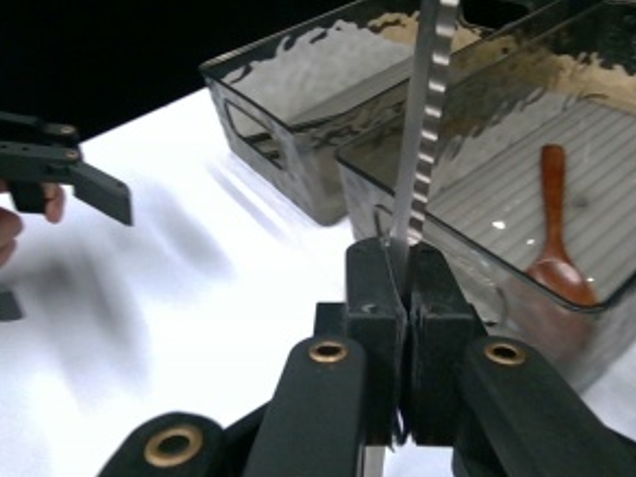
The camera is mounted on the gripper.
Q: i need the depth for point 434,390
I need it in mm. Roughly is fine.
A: 75
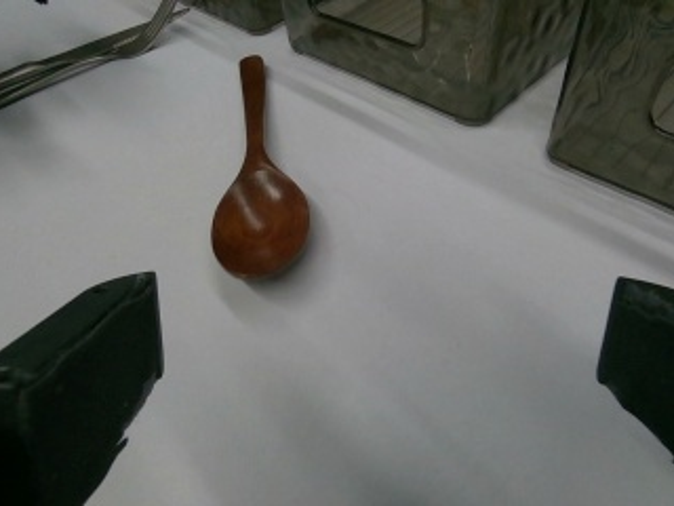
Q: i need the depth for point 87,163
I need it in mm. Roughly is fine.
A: 251
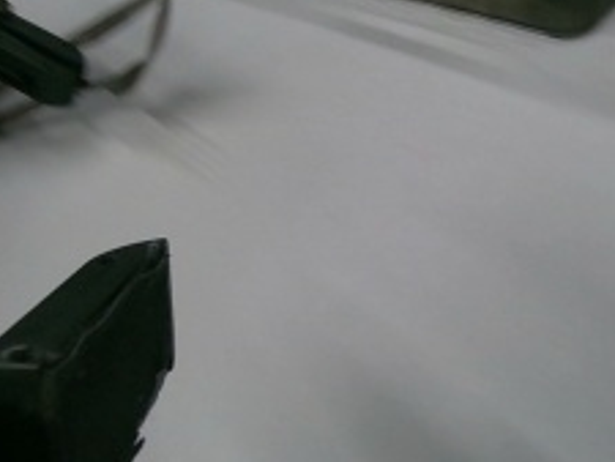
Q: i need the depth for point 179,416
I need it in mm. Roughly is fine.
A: 176
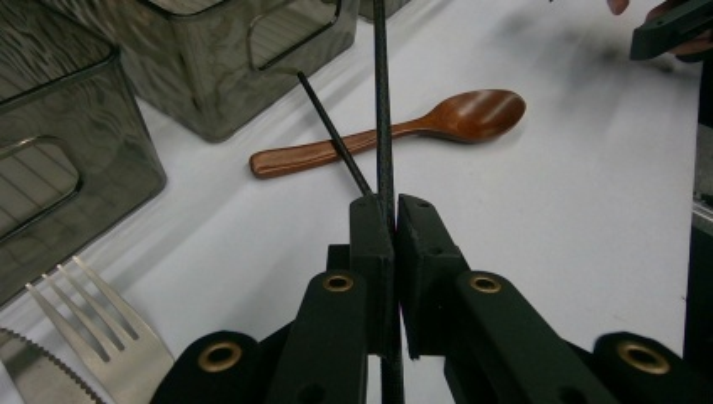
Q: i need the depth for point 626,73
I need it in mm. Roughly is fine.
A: 319
